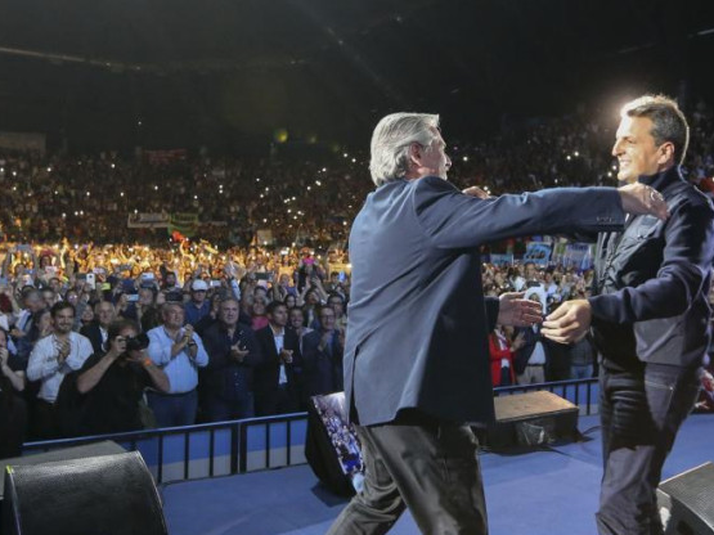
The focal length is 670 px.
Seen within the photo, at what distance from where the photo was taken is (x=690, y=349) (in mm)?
2222

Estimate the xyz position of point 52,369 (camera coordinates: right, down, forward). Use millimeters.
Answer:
(-2336, 784, 5004)

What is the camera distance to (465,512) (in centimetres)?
175

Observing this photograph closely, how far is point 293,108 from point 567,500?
31.2m

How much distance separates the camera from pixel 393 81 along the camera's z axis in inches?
1188

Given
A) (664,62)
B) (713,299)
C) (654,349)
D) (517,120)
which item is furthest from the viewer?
(517,120)

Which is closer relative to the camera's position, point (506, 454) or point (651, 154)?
point (651, 154)

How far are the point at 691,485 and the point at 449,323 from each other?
1.84 meters

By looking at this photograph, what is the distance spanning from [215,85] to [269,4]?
25.6ft

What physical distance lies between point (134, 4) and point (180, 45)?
4.57m

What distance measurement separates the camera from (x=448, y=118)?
30.6m

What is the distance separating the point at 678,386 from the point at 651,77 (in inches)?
986

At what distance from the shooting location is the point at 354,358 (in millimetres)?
1912

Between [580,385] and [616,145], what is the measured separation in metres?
5.30

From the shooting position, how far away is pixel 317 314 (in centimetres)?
689

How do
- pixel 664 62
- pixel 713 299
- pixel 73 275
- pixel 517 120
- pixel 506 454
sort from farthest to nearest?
1. pixel 517 120
2. pixel 664 62
3. pixel 73 275
4. pixel 713 299
5. pixel 506 454

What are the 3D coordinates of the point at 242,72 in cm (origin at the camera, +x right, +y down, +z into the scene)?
(-566, -962, 3266)

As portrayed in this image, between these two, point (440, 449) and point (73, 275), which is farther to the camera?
point (73, 275)

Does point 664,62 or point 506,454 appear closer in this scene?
point 506,454

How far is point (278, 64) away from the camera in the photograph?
107 feet

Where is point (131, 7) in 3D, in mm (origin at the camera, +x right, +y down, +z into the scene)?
(-9101, -10527, 26532)

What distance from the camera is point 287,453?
5231mm

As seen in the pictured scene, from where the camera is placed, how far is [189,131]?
32915 millimetres
